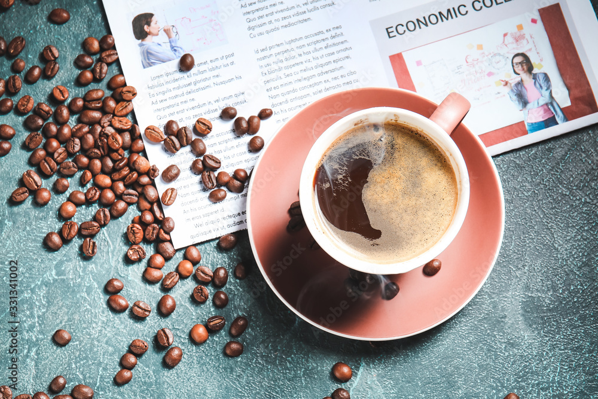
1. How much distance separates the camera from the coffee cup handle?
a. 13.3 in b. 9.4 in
a
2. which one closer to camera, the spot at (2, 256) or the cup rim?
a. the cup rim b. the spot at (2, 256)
a
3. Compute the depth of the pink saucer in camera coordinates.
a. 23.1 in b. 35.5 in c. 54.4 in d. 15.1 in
d
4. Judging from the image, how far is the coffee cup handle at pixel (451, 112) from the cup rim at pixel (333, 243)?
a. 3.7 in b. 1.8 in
a
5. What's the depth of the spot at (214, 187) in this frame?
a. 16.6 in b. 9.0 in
a
